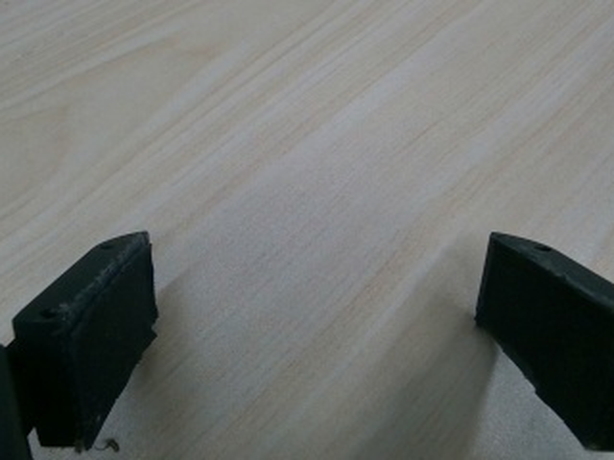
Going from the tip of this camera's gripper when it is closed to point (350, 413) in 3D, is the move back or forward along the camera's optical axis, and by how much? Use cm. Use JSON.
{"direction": "back", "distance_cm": 1.8}

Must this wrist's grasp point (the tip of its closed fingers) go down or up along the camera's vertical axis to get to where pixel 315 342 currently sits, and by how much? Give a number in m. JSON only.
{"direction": "down", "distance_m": 0.020}

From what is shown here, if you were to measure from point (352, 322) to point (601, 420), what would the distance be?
52 millimetres

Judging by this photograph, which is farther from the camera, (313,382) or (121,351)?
(313,382)

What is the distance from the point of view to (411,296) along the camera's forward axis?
0.362 ft

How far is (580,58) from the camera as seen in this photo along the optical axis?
15.7 cm

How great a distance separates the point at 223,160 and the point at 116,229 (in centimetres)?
3.8

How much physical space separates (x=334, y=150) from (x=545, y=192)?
64 mm

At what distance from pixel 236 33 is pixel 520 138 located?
4.17 inches

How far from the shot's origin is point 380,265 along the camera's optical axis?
11.4 cm

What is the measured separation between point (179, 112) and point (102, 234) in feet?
0.16

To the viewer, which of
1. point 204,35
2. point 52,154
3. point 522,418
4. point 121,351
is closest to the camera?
point 121,351

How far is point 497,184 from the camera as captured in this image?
0.13 metres

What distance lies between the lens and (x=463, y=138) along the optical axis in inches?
5.35

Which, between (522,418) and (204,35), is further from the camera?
(204,35)

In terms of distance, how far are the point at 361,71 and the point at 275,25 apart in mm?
39

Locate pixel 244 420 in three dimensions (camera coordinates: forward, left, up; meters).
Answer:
(0.094, 0.014, -0.044)

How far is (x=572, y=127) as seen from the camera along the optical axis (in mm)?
141

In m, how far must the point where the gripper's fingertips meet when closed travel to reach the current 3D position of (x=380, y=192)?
0.03

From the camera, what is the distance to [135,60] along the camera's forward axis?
145mm

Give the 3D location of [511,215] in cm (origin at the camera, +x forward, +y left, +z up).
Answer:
(12.4, -5.9, 0.4)

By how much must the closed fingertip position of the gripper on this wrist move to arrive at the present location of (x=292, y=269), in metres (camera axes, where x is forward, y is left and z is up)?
(-0.002, 0.006, -0.003)

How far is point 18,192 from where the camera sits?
11.8cm

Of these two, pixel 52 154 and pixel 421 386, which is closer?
pixel 421 386

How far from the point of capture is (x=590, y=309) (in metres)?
0.07

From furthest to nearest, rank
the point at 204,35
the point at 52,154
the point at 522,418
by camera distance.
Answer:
the point at 204,35 > the point at 52,154 > the point at 522,418

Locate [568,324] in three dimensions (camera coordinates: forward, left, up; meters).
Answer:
(0.072, -0.044, -0.016)
